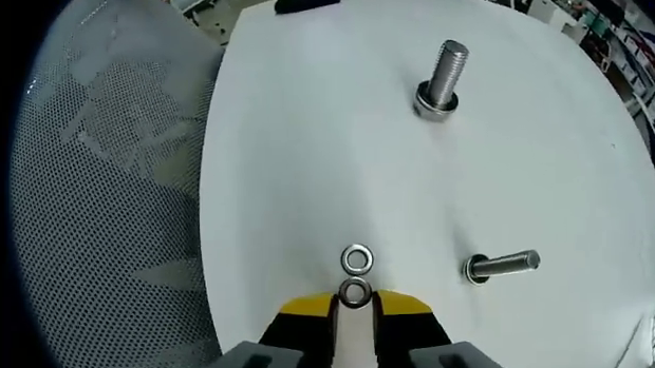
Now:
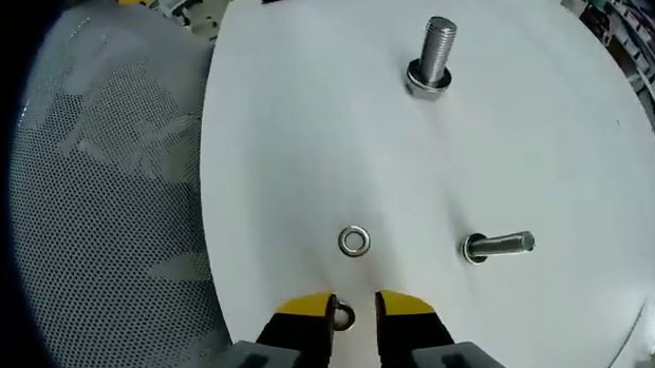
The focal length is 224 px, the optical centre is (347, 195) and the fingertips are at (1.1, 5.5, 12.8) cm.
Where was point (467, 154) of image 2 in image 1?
[471, 176]
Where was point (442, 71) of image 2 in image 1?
[450, 94]
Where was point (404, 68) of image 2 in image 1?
[413, 89]
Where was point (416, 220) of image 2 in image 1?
[420, 240]
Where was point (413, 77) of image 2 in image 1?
[422, 99]
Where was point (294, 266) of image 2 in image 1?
[292, 280]
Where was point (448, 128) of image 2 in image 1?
[453, 150]
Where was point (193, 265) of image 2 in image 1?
[185, 273]
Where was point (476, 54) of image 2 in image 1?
[482, 79]
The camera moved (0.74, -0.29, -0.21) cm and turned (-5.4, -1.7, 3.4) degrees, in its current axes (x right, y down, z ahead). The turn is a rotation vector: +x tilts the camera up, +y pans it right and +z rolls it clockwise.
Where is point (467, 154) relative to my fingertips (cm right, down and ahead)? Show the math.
Same point in image 1: (471, 176)
Lens distortion: large, but it mostly cancels out here
Without the rotation = (471, 176) rotated by (5.4, 1.7, -3.4) degrees = (480, 146)
Shift in x = 480 - 467 = 13 px
Pixels from centre = 480 - 347 = 133 px
Depth = (focal length * move right - pixels from centre * move ahead) / shift = (224 * 0.74 - 133 * (-0.21)) / 13 = (165.76 - (-27.93)) / 13 = 193.69 / 13 = 14.9 cm
Right of the camera: about 9.0 cm
Down from the camera: about -3.1 cm
From the fingertips = (right, down, depth) - fingertips = (9.0, -3.1, 14.9) - (1.1, 5.5, 12.8) = (7.9, -8.6, 2.1) cm
Between the fingers? no
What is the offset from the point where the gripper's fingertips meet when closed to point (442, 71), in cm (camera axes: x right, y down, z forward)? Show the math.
Same point in image 1: (450, 94)
Lens distortion: large, but it mostly cancels out here
Without the rotation = (450, 94) rotated by (5.4, 1.7, -3.4) degrees = (456, 59)
Shift in x = 456 - 442 = 14 px
Pixels from centre = 456 - 347 = 109 px
Depth = (focal length * move right - pixels from centre * move ahead) / shift = (224 * 0.74 - 109 * (-0.21)) / 14 = (165.76 - (-22.89)) / 14 = 188.65 / 14 = 13.5 cm
Right of the camera: about 6.9 cm
Down from the camera: about -9.1 cm
From the fingertips = (right, down, depth) - fingertips = (6.9, -9.1, 13.5) - (1.1, 5.5, 12.8) = (5.8, -14.6, 0.7) cm
Between the fingers? no
